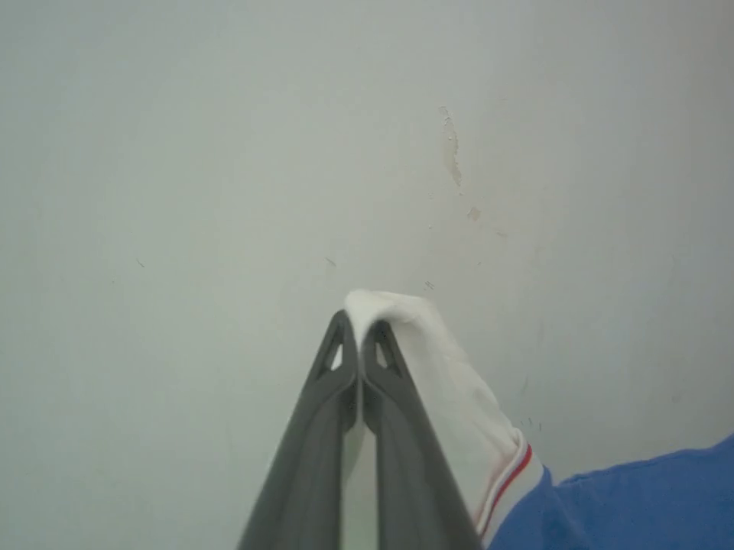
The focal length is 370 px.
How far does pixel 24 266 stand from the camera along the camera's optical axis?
0.366m

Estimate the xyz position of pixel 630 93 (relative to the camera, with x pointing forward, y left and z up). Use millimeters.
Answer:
(482, -344, 238)

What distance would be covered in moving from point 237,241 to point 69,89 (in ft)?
0.679

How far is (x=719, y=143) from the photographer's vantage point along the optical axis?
52.4 cm

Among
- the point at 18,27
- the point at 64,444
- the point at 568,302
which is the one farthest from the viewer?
the point at 568,302

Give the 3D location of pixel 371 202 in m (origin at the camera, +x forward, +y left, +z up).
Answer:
(0.433, -0.006, 0.083)

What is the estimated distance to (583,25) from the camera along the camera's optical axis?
1.495 feet

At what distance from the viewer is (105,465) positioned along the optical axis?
0.423 m

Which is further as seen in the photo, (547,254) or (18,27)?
(547,254)

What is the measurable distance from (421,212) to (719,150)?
0.469 meters

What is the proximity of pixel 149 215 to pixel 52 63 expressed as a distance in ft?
0.521

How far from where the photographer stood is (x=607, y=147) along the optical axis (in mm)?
487

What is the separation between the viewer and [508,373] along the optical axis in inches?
20.01

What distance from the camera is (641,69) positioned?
48.1 centimetres

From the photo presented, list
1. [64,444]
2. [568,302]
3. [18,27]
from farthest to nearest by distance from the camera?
[568,302] > [64,444] > [18,27]

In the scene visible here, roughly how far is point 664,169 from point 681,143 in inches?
1.74

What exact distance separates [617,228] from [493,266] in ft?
0.638

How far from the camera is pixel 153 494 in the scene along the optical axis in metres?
0.441

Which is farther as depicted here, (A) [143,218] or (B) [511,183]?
(B) [511,183]

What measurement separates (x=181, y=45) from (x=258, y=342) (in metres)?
0.316

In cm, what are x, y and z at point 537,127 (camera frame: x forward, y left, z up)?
(46.3, -21.0, 18.2)

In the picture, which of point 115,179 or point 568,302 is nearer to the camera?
point 115,179

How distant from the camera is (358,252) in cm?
43.9
